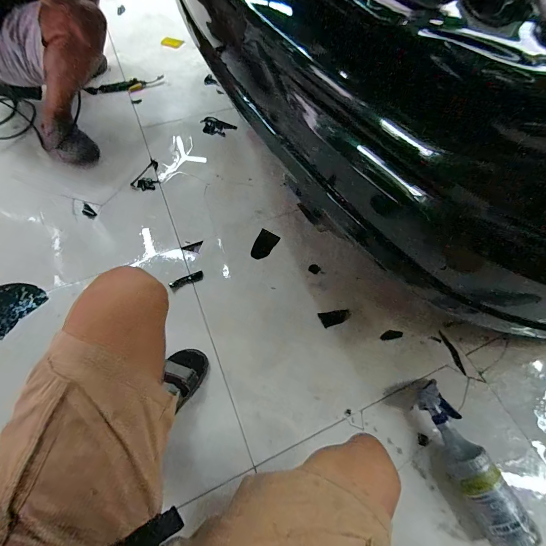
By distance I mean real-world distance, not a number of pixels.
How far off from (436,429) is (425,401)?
56 mm

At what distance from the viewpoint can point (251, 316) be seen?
0.79m

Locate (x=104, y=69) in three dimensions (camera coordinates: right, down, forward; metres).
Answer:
(-0.741, -0.892, 1.240)

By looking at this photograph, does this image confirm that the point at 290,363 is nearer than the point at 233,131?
Yes

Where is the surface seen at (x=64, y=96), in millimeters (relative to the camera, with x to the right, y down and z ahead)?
(-689, -584, 938)

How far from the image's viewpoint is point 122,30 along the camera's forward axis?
1.59 m

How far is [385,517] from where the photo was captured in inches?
17.31

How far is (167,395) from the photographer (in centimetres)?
40.1

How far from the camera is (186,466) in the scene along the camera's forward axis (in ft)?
2.14

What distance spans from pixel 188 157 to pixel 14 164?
57.3 centimetres

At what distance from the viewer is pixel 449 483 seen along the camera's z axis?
0.65 metres

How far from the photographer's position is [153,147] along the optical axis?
3.610 ft

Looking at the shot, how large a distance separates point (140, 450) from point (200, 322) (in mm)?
440

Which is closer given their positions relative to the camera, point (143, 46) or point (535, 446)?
point (535, 446)

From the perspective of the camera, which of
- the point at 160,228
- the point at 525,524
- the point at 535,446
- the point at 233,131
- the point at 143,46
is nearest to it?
the point at 525,524

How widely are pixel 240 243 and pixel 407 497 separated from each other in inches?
29.04

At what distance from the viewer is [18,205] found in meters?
0.94

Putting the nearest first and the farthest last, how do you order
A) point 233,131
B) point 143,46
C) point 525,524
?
1. point 525,524
2. point 233,131
3. point 143,46

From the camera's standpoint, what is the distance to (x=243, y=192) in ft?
3.44

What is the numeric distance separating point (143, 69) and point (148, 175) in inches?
27.10

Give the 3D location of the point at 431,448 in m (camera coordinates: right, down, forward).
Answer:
(0.349, 0.384, 0.682)

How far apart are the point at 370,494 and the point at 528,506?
47.1cm

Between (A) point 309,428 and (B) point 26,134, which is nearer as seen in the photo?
(A) point 309,428
